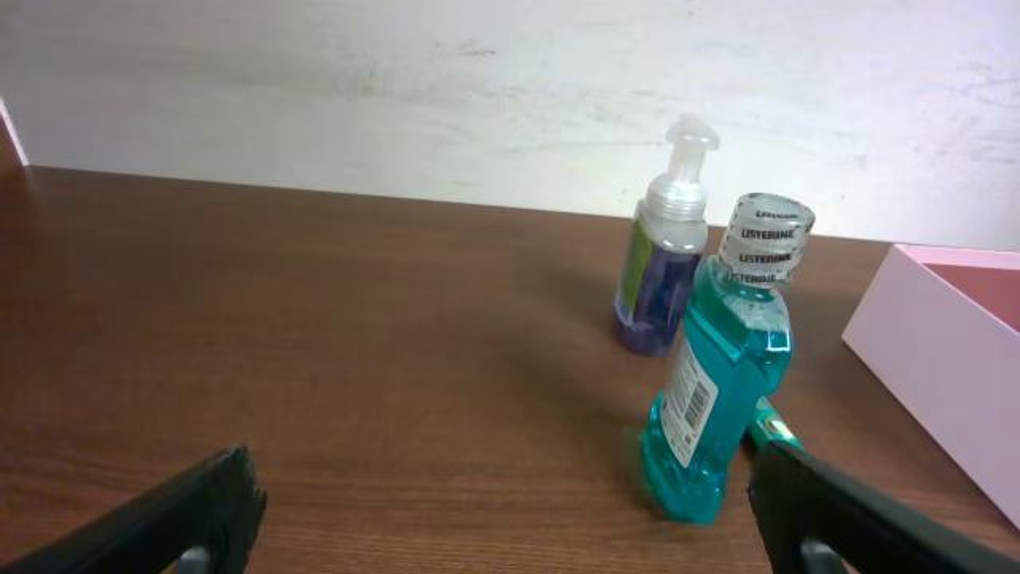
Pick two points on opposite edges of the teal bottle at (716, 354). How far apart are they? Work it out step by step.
True size ≈ 4.6 cm
Edge pixels: (682, 343), (781, 375)
Size in the image = √((781 - 682)² + (375 - 343)²) = 104 px
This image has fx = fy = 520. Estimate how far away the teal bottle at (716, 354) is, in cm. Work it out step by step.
Distance = focal length × true size / size in the image = 520 × 4.6 / 104 = 23.0 cm
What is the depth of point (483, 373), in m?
0.371
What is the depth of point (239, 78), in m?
0.556
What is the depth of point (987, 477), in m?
0.311
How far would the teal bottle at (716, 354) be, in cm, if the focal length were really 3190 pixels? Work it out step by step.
Distance = focal length × true size / size in the image = 3190 × 4.6 / 104 = 141.1 cm
